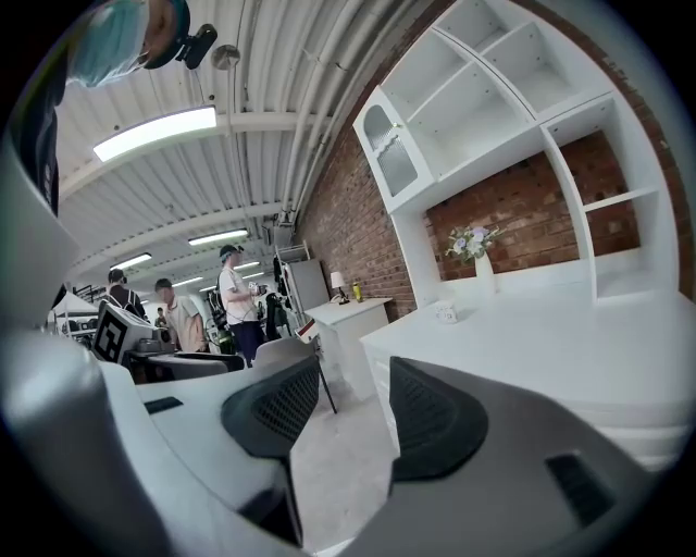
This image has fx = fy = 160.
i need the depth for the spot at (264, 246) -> Depth: 13.3 ft.
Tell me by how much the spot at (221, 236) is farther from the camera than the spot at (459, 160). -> by 7.2 ft
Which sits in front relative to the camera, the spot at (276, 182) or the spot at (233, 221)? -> That would be the spot at (276, 182).
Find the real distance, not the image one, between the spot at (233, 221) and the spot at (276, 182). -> Just about 4.8 ft.
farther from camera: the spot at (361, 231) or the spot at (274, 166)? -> I think the spot at (274, 166).
